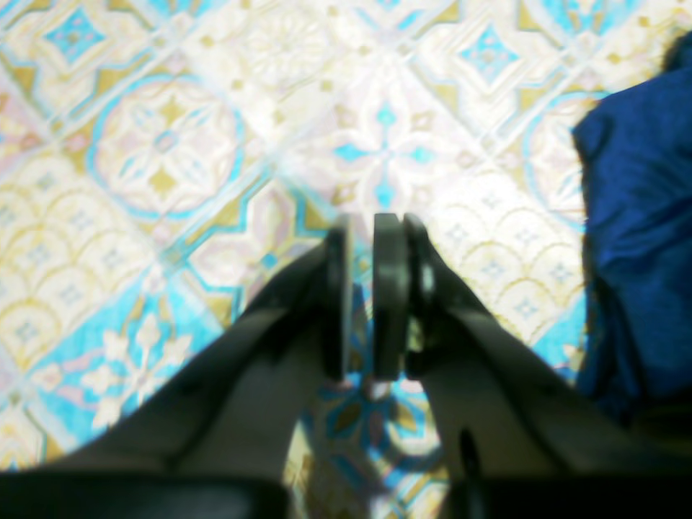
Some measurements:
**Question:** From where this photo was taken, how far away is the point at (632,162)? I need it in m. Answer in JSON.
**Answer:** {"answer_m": 0.209}

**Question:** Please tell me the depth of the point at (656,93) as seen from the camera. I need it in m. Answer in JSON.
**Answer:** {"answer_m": 0.209}

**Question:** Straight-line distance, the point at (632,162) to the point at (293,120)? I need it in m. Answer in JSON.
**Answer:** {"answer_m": 0.195}

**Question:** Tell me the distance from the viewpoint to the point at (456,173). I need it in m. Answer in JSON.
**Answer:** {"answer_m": 0.219}

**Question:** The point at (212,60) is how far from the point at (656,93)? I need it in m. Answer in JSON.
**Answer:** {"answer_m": 0.257}

